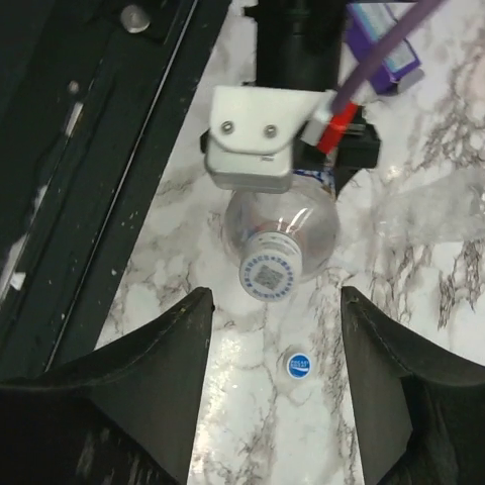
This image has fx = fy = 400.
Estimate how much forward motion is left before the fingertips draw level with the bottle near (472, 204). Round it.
15 cm
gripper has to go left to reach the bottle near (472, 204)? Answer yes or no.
no
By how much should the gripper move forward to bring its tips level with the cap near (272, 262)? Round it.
3 cm
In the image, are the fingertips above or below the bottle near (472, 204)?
below
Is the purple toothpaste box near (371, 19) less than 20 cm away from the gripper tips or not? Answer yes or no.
no
